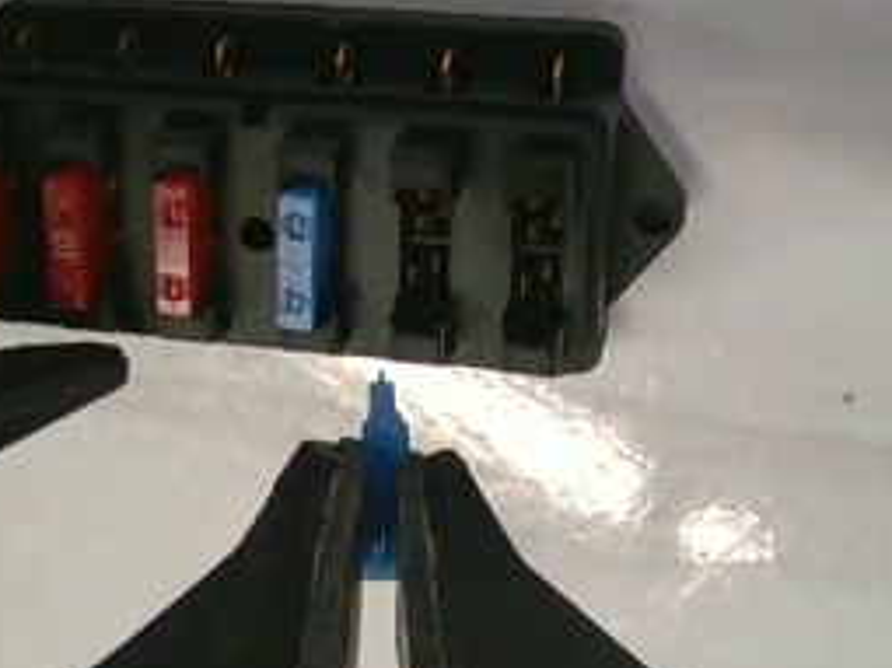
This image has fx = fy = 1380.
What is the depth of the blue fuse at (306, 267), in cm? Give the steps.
True size ≈ 2.0 cm
Opposite edges: (304, 331), (309, 184)
Size in the image = √((309 − 304)² + (331 − 184)²) = 147 px
Distance = focal length × true size / size in the image = 1380 × 2.0 / 147 = 18.8 cm
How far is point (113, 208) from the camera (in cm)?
19.4
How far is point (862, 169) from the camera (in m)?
0.20
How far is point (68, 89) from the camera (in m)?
0.19
